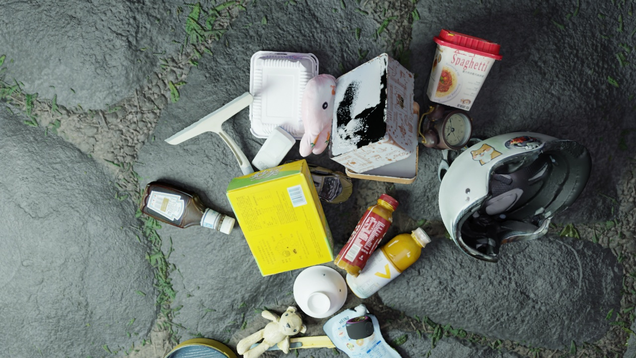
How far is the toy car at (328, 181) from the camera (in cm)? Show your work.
Edge pixels: (310, 171), (353, 185)
Actual size ≈ 9.3 cm
Apparent size = √((353 − 310)² + (185 − 171)²) = 45 px
Focal length ≈ 460 px
Distance = focal length × actual size ÷ apparent size = 460 × 9.3 ÷ 45 = 95.1 cm
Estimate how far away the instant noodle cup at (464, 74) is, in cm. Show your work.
Edge pixels: (470, 35), (452, 107)
Actual size ≈ 13.6 cm
Apparent size = √((470 − 452)² + (107 − 35)²) = 74 px
Distance = focal length × actual size ÷ apparent size = 460 × 13.6 ÷ 74 = 84.5 cm
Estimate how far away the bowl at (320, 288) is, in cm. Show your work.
Edge pixels: (293, 291), (347, 291)
Actual size ≈ 11.5 cm
Apparent size = 347 − 293 = 54 px
Distance = focal length × actual size ÷ apparent size = 460 × 11.5 ÷ 54 = 98.0 cm
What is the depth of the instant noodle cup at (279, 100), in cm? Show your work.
Edge pixels: (296, 52), (296, 139)
Actual size ≈ 17.1 cm
Apparent size = 139 − 52 = 87 px
Distance = focal length × actual size ÷ apparent size = 460 × 17.1 ÷ 87 = 90.4 cm
